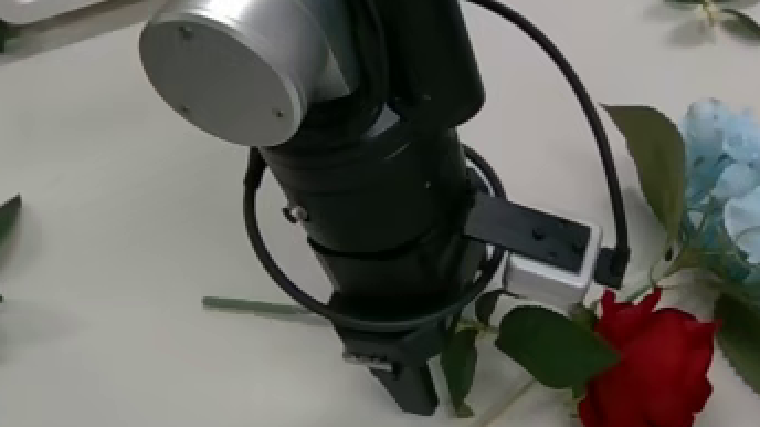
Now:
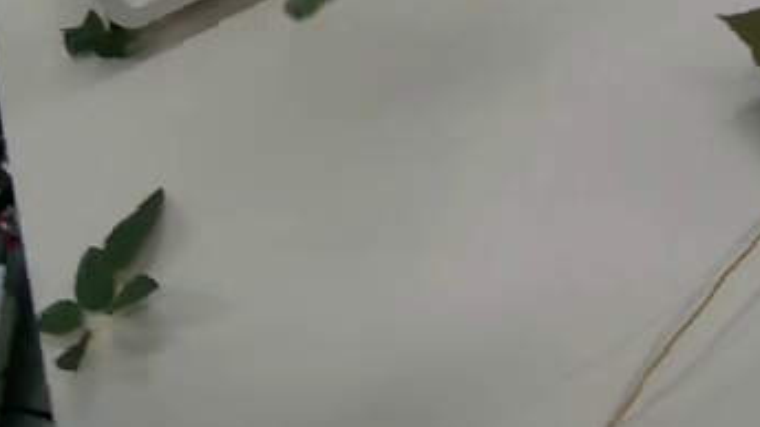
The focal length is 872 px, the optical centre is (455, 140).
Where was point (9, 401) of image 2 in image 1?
out of view
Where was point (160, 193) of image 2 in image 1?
[17, 200]
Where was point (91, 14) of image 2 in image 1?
out of view
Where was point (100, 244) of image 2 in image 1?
out of view
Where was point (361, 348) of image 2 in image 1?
[206, 387]
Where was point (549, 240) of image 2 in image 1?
hidden
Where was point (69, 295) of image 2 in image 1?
out of view
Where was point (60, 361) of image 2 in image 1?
out of view
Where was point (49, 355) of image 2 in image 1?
out of view
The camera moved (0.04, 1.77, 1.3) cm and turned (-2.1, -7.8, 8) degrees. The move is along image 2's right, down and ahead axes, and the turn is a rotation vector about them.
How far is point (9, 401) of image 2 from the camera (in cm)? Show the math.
Match in image 1: out of view, so can't triangulate
Estimated depth ≈ 141.6 cm
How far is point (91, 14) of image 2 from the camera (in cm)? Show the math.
Match in image 1: out of view, so can't triangulate
Estimated depth ≈ 79.0 cm
